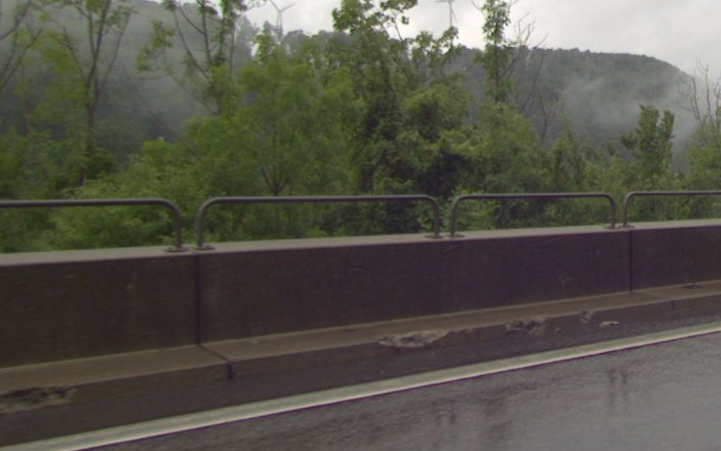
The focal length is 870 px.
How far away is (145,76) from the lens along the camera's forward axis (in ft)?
71.3

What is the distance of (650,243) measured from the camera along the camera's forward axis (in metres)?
9.83

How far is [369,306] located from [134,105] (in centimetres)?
1431

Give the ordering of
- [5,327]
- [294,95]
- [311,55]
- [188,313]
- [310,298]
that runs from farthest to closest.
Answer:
[311,55], [294,95], [310,298], [188,313], [5,327]

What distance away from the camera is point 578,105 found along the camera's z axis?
1713cm

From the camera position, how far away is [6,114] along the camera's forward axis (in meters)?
17.9

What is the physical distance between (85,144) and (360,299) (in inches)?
446

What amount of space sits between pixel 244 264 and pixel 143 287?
0.80m

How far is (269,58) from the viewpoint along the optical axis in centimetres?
1315

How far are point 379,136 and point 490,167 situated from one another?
2.30 meters

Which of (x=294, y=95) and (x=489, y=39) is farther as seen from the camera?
(x=489, y=39)

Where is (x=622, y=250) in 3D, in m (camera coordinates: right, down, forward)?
(2.97, 0.29, 9.59)

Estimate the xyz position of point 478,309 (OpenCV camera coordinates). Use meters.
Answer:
(1.15, 0.80, 8.49)

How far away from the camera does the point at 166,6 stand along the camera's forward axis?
2128cm

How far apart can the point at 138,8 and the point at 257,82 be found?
27.5 feet

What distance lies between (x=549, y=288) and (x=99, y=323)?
4.41 m

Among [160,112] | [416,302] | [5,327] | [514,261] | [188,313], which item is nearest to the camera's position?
[5,327]

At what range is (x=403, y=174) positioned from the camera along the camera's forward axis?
17.2 meters

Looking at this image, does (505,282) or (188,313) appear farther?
(505,282)

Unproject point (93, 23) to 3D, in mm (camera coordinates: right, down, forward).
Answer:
(-5442, -4102, 19467)

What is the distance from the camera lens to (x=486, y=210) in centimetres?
1423

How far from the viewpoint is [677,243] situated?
1007 centimetres

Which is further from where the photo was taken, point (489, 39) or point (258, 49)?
point (489, 39)
